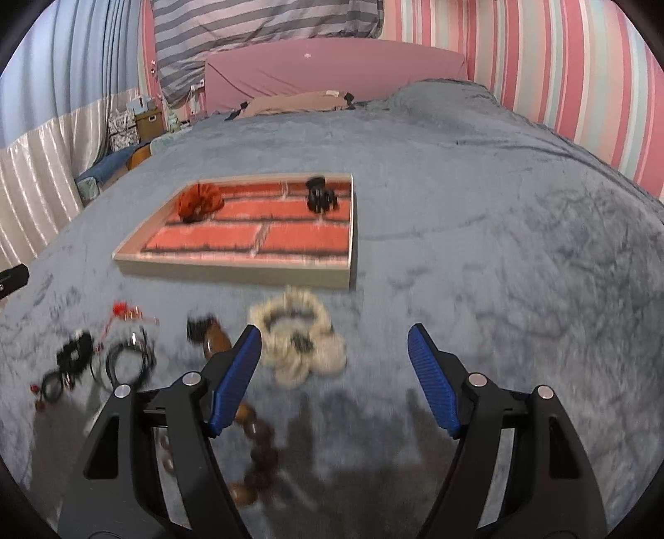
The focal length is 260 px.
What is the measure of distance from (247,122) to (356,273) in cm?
118.4

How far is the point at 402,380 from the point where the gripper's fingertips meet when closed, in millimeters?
96

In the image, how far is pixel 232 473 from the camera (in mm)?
126

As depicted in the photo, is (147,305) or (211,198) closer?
(147,305)

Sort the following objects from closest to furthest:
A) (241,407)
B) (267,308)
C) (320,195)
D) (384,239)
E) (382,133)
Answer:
(241,407) → (267,308) → (384,239) → (320,195) → (382,133)

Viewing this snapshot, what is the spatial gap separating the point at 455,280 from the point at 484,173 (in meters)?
0.373

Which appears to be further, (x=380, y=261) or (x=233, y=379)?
(x=380, y=261)

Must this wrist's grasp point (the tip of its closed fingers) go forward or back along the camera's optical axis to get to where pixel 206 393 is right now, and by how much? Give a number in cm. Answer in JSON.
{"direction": "back", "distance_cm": 6.1}

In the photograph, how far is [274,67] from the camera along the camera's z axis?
139.0 centimetres

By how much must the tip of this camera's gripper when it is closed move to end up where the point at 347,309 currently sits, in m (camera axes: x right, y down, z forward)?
(0.013, 0.007, 0.115)

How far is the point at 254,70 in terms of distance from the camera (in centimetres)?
139.2

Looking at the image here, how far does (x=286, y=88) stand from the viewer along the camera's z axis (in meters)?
1.483

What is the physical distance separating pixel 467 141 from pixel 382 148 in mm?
283

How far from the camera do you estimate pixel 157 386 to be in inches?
6.65

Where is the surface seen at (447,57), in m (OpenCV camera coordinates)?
(0.861, -1.543, 1.304)

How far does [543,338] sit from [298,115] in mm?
1360

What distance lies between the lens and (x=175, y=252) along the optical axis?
12.55 inches

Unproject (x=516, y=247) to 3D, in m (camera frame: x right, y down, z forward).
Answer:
(0.261, -0.023, 0.295)

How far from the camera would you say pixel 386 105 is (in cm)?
136.9

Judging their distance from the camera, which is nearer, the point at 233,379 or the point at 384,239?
the point at 233,379

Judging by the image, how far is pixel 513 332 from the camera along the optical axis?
0.668ft

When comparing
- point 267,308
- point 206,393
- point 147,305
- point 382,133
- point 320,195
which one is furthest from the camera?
point 382,133

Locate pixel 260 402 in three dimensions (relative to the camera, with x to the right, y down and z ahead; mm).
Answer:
(-55, 106, 171)

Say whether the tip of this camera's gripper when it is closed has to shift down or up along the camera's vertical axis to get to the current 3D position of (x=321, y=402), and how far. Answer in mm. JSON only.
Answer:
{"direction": "down", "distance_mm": 68}

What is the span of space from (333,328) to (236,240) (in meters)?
0.193

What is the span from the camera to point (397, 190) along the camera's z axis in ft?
1.468

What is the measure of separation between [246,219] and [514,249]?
1.306 ft
